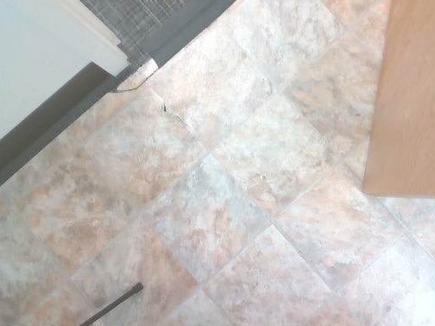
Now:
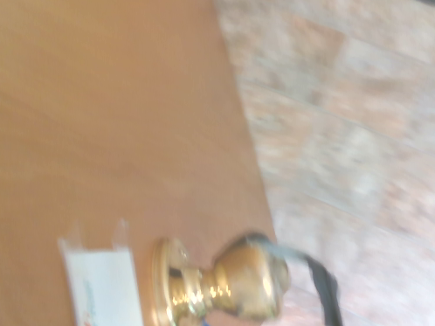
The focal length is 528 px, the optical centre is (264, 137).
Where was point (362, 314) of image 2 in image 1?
[419, 244]
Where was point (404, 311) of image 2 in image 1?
out of view
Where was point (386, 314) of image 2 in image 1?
out of view
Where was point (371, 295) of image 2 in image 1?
out of view
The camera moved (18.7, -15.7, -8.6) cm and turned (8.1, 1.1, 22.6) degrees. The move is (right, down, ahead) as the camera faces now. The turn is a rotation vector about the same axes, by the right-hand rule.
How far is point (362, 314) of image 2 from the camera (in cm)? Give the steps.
In image 1: (419, 244)
Lens distortion: small
With the camera's turn undone = (419, 244) rotated by (-8.1, -1.1, -22.6) degrees = (457, 253)
Disparity in x = 457 − 362 = 95 px
Pixels from centre = 457 − 264 = 193 px
Depth = (focal length × move right − pixels from centre × move ahead) / disparity = (528 × 18.7 − 193 × (-8.6)) / 95 = (9873.6 − (-1659.8)) / 95 = 11533.4 / 95 = 121.4 cm
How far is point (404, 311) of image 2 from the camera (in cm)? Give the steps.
In image 1: out of view, so can't triangulate
Depth by eye ≈ 121.4 cm
